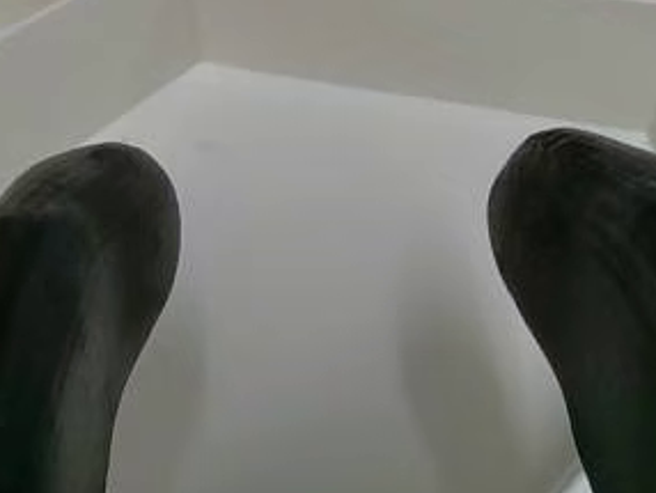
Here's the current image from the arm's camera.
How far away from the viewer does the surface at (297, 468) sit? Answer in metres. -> 0.142 metres.
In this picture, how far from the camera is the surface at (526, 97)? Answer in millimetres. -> 179 millimetres.
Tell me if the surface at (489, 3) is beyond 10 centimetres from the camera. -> Yes.
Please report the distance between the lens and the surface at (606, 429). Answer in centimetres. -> 8.1 centimetres.
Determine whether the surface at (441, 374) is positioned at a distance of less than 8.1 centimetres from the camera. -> No.
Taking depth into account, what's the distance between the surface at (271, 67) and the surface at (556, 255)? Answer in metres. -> 0.104 metres.
